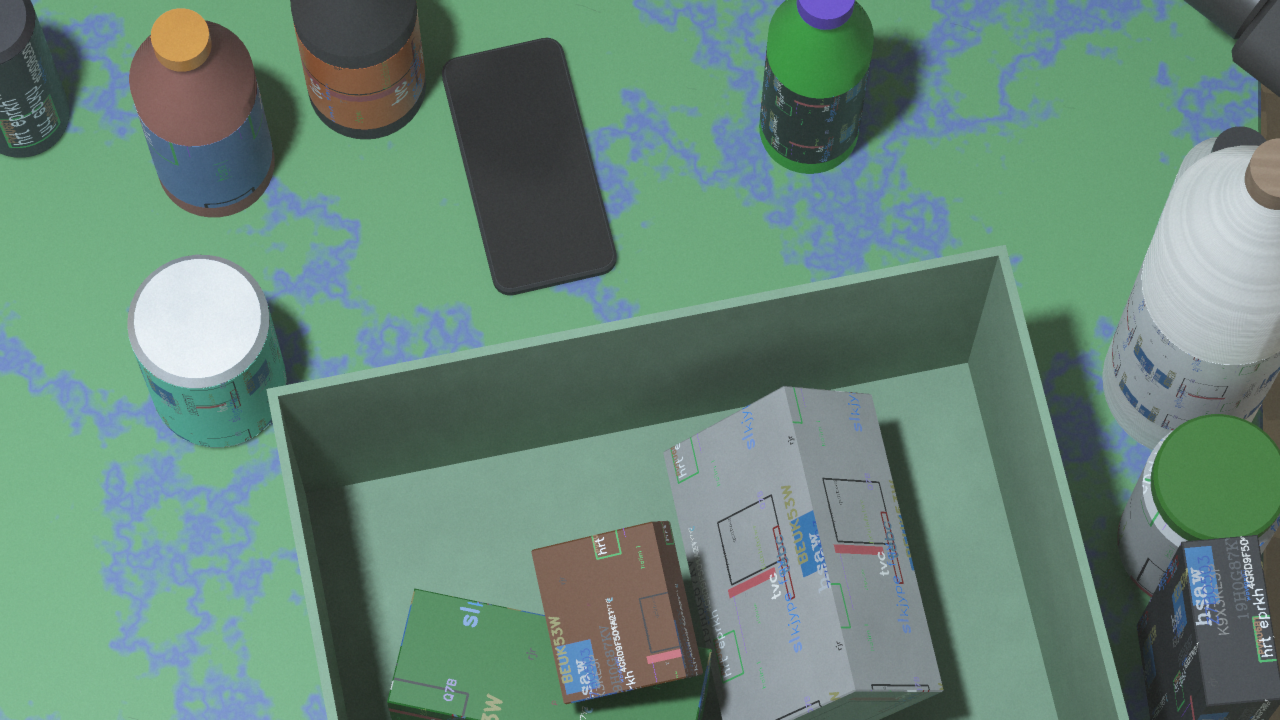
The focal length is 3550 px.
1. How far from the camera would you say the jar at <1200, 493> is (meters)?
Depth: 1.81 m.
2. Depth of the bottle at <202, 115> from the viewer (meters)?
Depth: 1.86 m.
3. At what distance from the camera does the can at <206, 349> appear (meters)?
The can at <206, 349> sits about 1.84 m away.
4. What's the distance to the phone at <528, 166> from the camera position (meters)?
The depth is 1.99 m.
5. Quick check: how far is the can at <206, 349> from the bottle at <202, 115> (meters)?
It's about 0.12 m.
